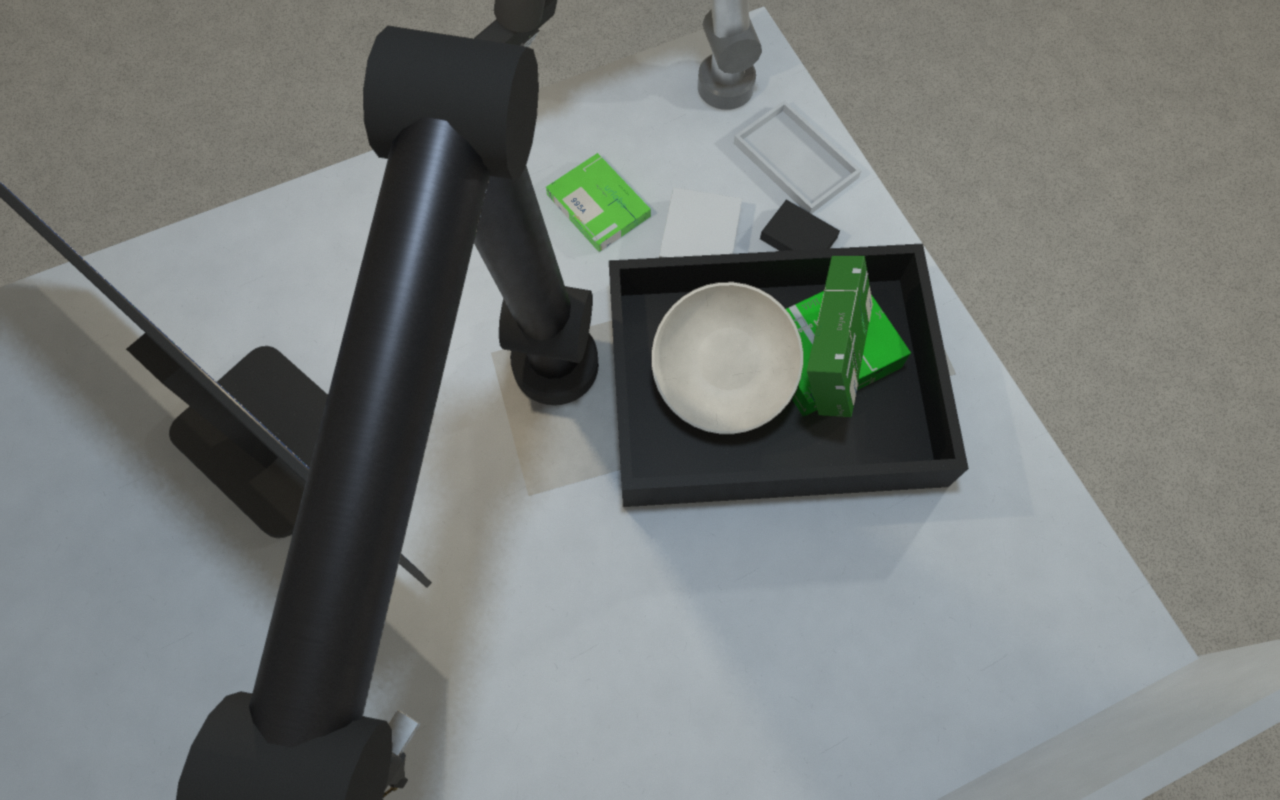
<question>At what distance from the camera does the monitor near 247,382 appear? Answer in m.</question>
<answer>approximately 1.18m</answer>
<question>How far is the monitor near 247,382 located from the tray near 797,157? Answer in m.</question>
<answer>approximately 0.80m</answer>
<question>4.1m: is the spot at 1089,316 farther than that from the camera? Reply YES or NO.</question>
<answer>NO</answer>
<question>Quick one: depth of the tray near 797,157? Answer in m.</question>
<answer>approximately 1.32m</answer>
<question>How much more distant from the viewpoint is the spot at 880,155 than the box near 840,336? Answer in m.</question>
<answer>approximately 1.27m</answer>
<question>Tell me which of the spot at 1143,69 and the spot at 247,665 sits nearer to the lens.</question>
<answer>the spot at 247,665</answer>
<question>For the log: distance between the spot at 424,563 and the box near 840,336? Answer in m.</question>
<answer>approximately 0.55m</answer>
